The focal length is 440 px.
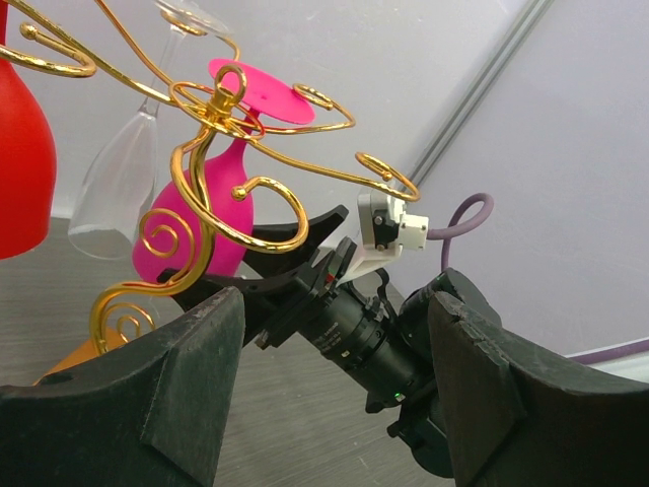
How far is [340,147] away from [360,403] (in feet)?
1.491

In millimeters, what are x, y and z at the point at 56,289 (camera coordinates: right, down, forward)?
(-299, 52, 498)

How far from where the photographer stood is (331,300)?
30.1cm

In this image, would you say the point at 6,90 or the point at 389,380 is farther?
the point at 389,380

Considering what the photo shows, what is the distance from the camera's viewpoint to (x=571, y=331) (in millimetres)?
751

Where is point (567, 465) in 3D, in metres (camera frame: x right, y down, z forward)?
(0.034, 0.031, 0.059)

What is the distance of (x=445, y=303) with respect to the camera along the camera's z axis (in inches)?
4.95

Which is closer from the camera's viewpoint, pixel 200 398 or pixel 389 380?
pixel 200 398

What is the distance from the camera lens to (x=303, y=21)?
24.47 inches

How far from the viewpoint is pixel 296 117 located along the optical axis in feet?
0.934

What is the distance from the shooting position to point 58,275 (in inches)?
20.35

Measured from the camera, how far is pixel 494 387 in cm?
8.3

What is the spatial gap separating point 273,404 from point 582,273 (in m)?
0.563

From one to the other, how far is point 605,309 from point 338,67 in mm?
591

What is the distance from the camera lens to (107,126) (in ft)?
1.913

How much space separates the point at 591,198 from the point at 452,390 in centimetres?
75.8

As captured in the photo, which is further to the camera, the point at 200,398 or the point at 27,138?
the point at 27,138
